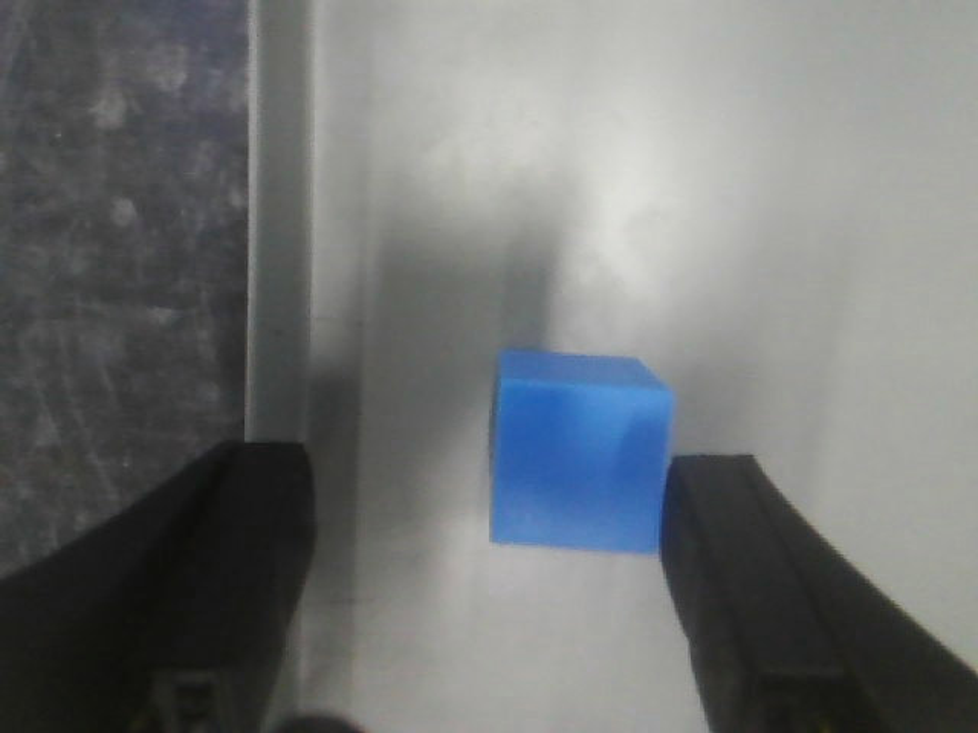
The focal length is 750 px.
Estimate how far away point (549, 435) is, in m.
0.146
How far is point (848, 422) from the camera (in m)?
0.182
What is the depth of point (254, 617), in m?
0.085
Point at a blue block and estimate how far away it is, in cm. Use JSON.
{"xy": [581, 449], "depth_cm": 14.6}
